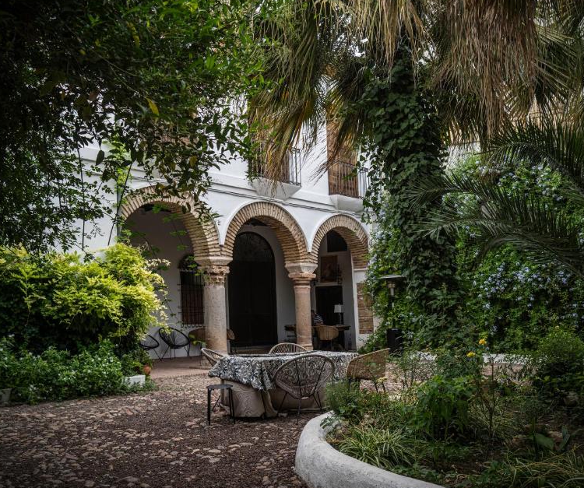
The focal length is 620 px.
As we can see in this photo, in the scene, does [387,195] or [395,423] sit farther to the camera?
[387,195]

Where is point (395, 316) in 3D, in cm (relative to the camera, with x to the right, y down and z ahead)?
(195, 136, 1167)

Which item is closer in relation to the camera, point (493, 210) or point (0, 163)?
point (0, 163)

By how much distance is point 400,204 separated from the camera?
6091mm

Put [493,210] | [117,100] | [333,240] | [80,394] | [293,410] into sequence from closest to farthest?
[117,100] < [493,210] < [293,410] < [80,394] < [333,240]

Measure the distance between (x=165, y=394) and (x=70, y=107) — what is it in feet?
20.1

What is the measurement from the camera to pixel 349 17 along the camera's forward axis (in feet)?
20.0

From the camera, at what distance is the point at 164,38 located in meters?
3.05

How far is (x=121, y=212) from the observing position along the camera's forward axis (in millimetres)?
9836

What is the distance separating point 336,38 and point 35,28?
4.05 metres

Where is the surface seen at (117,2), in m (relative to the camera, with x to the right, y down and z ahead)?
(-0.75, -1.03, 2.63)

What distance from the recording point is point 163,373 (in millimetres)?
11362

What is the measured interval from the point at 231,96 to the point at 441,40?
2.97 m

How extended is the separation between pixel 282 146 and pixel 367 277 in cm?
637

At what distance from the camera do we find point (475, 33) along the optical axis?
145 inches

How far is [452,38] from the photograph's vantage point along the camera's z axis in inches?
191

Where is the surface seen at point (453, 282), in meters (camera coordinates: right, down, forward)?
(1.56, 0.37, 5.99)

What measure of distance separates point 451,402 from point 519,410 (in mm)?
773

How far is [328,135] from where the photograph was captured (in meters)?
8.23

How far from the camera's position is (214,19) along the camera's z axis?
3.22 meters

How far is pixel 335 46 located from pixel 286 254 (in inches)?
345

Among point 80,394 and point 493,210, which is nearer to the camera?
point 493,210

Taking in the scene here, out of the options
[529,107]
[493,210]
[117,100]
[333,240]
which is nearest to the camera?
[117,100]
